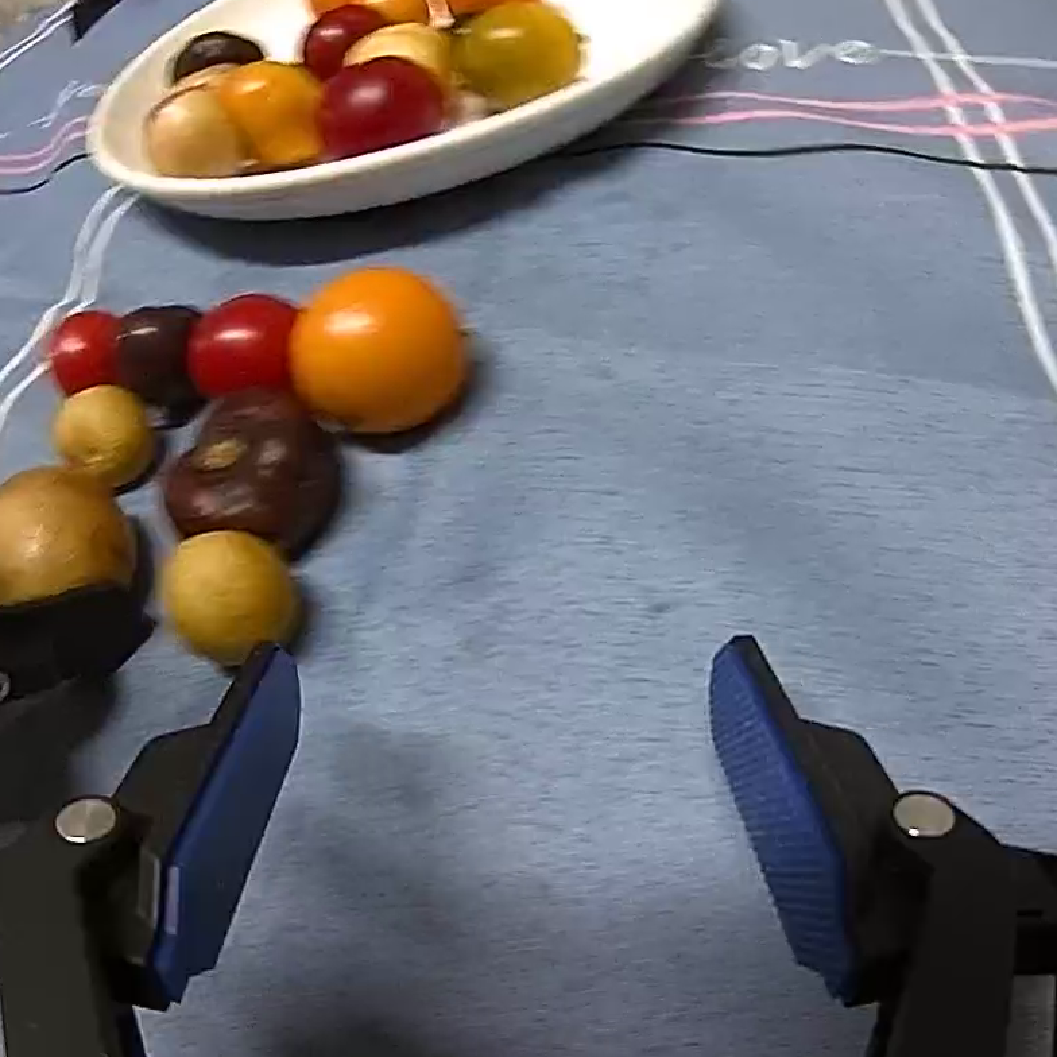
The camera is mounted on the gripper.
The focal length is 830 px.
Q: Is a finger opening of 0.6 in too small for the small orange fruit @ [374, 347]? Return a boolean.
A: true
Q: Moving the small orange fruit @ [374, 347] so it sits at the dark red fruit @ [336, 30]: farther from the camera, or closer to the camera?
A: farther
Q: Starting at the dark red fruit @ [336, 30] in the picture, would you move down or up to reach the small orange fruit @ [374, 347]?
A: down
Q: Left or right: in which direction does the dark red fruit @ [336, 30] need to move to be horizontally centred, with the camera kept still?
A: right
